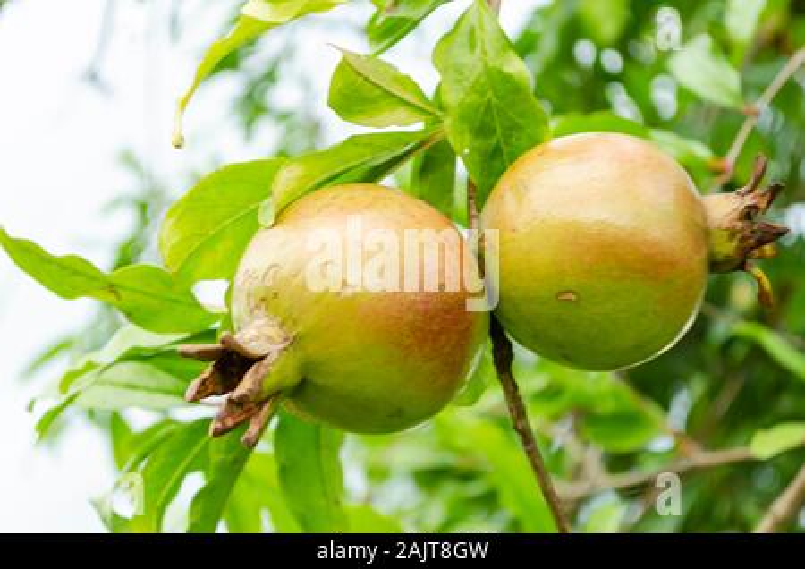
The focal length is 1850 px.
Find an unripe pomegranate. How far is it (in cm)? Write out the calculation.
Location: (344, 317)
Edges: (194, 399), (462, 249)
Span in the image = √((462 − 194)² + (399 − 249)²) = 307 px
Physical span ≈ 9.0 cm
Depth = focal length × physical span / span in the image = 1850 × 9.0 / 307 = 54.2 cm
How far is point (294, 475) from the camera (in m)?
0.69
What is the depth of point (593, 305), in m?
0.55
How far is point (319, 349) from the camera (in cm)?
53.7
